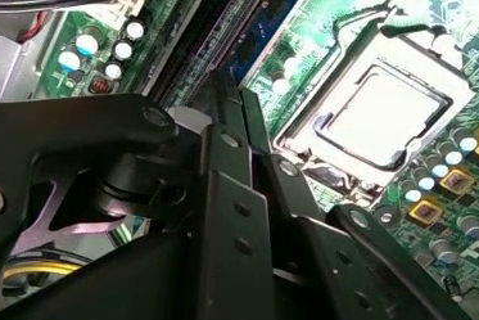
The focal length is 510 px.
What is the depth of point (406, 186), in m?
0.21
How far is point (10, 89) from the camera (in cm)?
20.9
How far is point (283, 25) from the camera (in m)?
0.18
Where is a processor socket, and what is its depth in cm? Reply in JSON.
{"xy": [397, 89], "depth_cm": 18.4}
